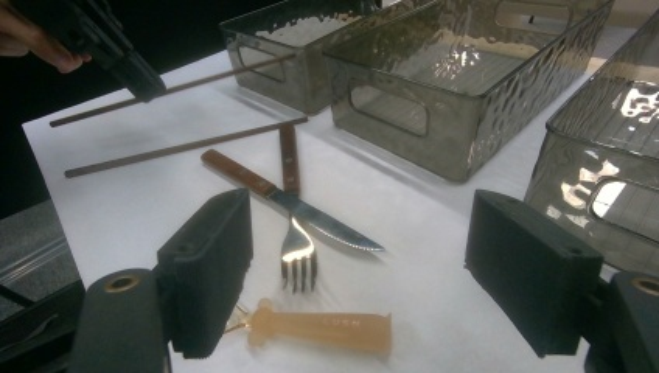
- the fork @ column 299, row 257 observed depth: 23.3 cm
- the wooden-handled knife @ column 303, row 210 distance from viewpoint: 25.5 cm
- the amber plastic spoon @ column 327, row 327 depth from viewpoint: 18.3 cm
